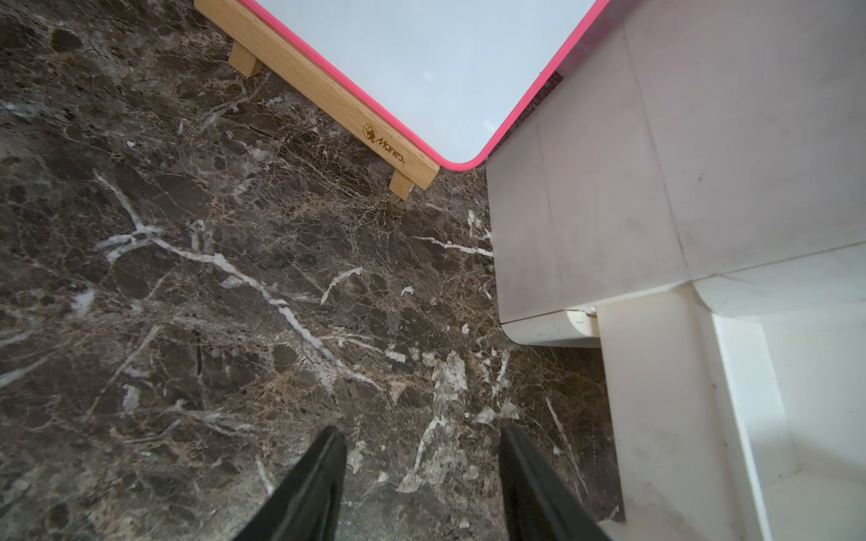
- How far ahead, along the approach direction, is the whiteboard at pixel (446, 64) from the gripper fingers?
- The whiteboard at pixel (446, 64): 17.6 cm.
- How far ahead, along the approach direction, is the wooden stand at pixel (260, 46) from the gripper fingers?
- The wooden stand at pixel (260, 46): 18.4 cm.
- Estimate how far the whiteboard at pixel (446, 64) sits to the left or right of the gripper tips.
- From here, 1.6 cm to the right.
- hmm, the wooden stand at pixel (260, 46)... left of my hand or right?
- left
